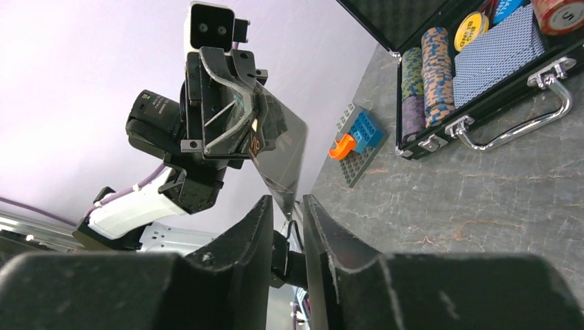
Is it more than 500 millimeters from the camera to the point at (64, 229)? Yes
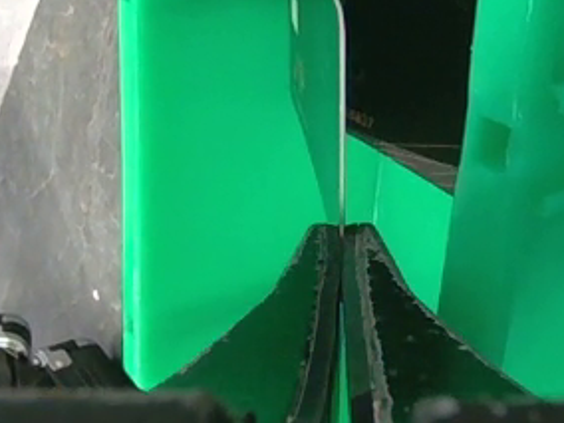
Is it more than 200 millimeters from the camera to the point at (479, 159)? No
